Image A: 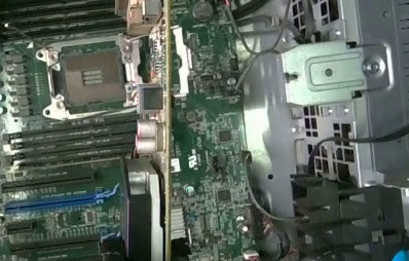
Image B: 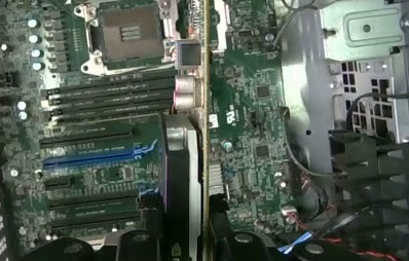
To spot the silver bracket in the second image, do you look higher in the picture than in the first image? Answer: yes
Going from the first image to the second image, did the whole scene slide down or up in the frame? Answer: up
